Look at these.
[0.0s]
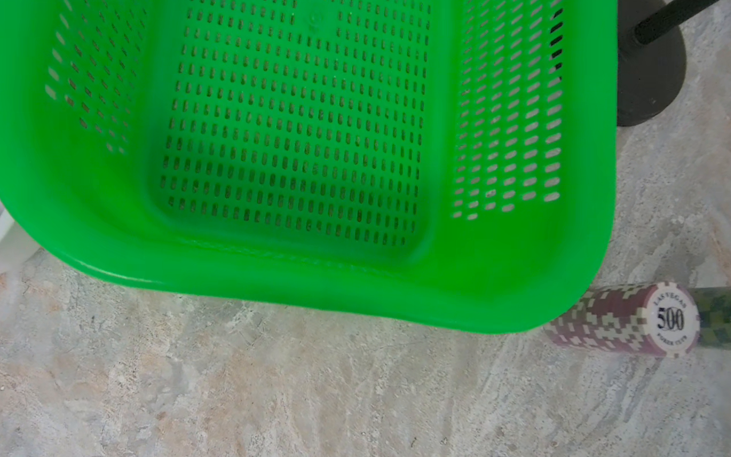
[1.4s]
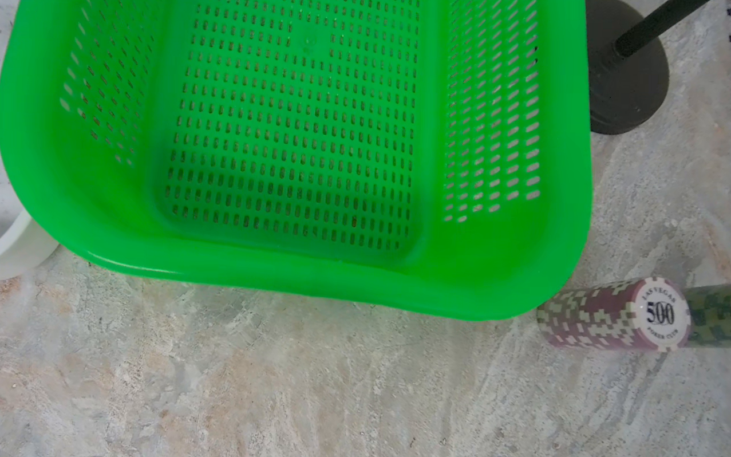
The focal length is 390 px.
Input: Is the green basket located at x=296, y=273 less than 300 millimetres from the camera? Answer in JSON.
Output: {"estimate": true}
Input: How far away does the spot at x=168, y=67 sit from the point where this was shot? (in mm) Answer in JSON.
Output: {"estimate_mm": 246}
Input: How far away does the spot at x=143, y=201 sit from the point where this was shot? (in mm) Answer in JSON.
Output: {"estimate_mm": 217}
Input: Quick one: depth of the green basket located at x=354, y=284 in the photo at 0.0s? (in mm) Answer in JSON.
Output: {"estimate_mm": 156}
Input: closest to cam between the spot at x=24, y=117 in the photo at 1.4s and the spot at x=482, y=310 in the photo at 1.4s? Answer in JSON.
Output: {"estimate": "spot at x=24, y=117 in the photo at 1.4s"}
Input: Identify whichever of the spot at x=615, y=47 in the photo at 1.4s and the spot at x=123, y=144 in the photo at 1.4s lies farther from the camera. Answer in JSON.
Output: {"estimate": "spot at x=615, y=47 in the photo at 1.4s"}
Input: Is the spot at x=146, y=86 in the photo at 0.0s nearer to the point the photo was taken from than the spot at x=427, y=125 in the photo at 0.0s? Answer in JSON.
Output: {"estimate": true}
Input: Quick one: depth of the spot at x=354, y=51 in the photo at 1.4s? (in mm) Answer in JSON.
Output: {"estimate_mm": 301}
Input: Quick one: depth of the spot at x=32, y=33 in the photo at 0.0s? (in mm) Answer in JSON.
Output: {"estimate_mm": 125}
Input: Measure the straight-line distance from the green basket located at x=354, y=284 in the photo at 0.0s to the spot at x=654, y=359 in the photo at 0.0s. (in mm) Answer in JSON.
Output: {"estimate_mm": 293}
